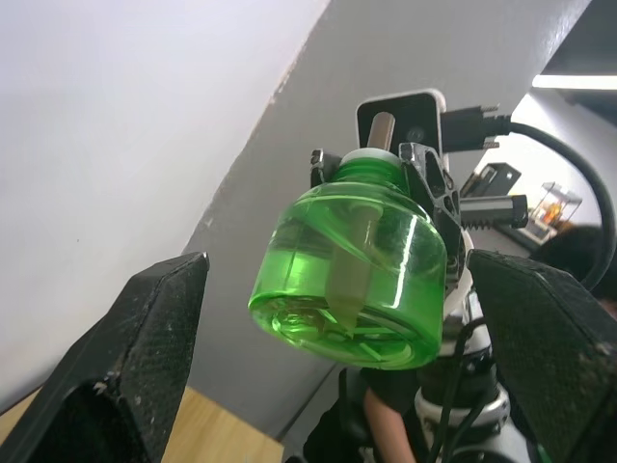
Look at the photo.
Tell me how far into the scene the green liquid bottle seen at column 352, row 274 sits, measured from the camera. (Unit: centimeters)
9.2 cm from the camera.
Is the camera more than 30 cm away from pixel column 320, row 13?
Yep.
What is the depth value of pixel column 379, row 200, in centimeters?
Somewhere near 10.8 cm.
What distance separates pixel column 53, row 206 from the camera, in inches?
Pixel column 53, row 206 sits about 13.0 in away.
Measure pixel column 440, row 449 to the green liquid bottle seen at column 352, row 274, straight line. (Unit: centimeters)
Just about 25.7 cm.
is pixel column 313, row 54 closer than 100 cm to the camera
Yep.
